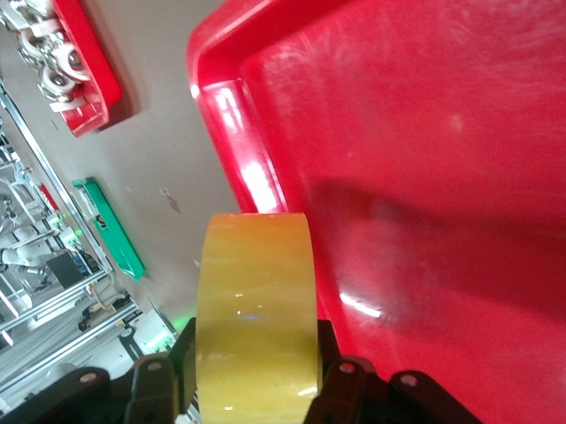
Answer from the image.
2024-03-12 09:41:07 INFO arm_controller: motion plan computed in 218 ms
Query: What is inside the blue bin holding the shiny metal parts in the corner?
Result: The bin holding the shiny metal parts is red, not blue.
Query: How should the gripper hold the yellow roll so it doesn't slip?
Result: Grip it evenly from both sides with gentle, steady pressure so it stays put without being crushed.
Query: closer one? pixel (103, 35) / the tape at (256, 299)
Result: The tape at (256, 299).
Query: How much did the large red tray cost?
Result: The photo doesn't show a price, so I can't tell what it cost.
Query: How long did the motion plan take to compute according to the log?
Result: The log says it took 218 ms.
